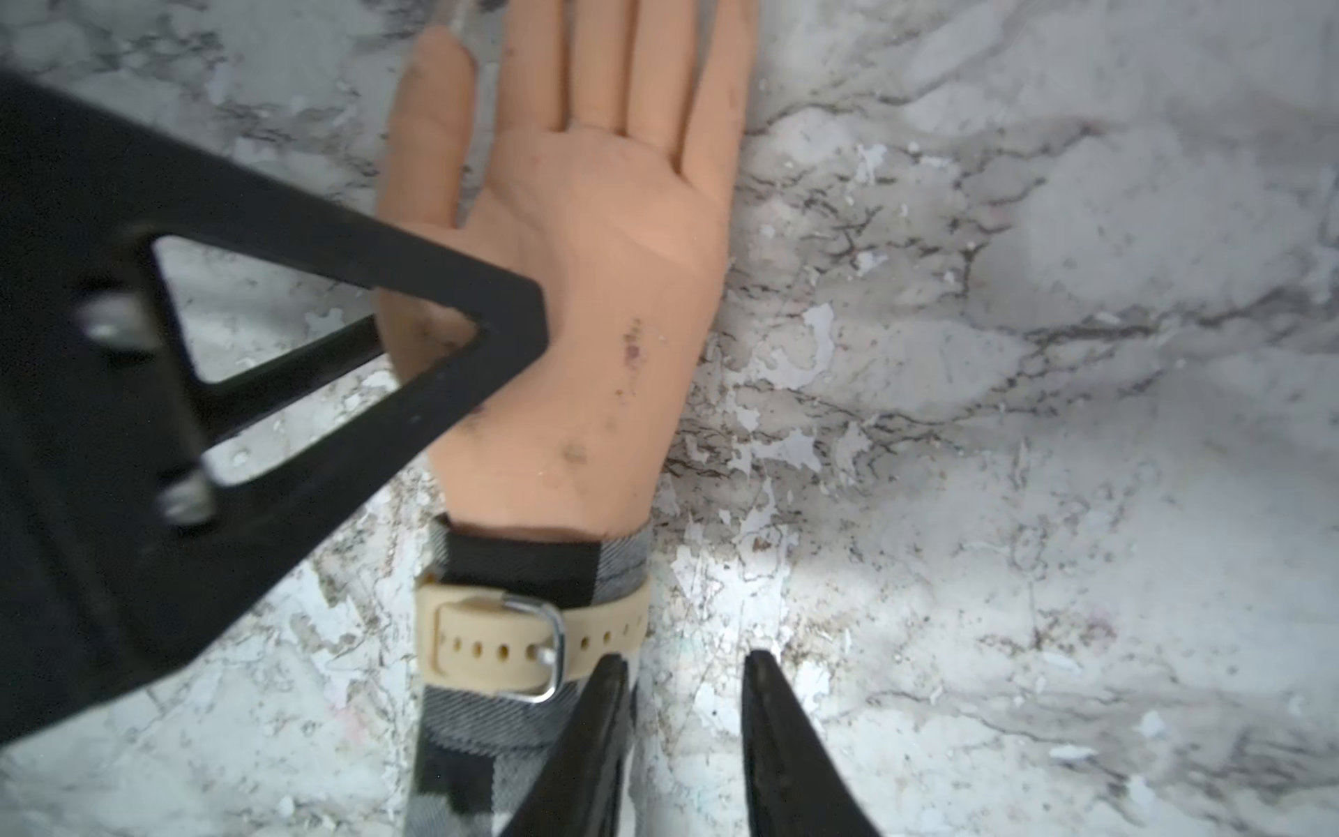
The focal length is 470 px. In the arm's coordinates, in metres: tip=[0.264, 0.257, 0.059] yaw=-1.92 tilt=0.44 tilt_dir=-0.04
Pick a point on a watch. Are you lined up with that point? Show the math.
Watch: pixel (501, 642)
Going straight down, the gripper lands at: (698, 579)
Offset right in the picture ≈ -0.037 m
Offset up in the picture ≈ 0.006 m, after correcting for the viewing angle (in raw pixels, the point is below the landing spot)
Picture right, in the arm's axes = (cos(yaw), sin(yaw)) = (cos(-1.92), sin(-1.92)) = (-0.342, -0.940)
Picture up, in the arm's axes = (-sin(yaw), cos(yaw)) = (0.940, -0.342)
Move = offset right * picture right + offset up * picture up = -0.037 * (-0.342, -0.940) + 0.006 * (0.940, -0.342) = (0.018, 0.033) m
New position = tip + move = (0.264, 0.257) + (0.018, 0.033) = (0.282, 0.290) m
Length of the move = sqrt(0.018^2 + 0.033^2) = 0.038 m
Lined up (within 0.02 m)? 0.038 >= 0.02, so no
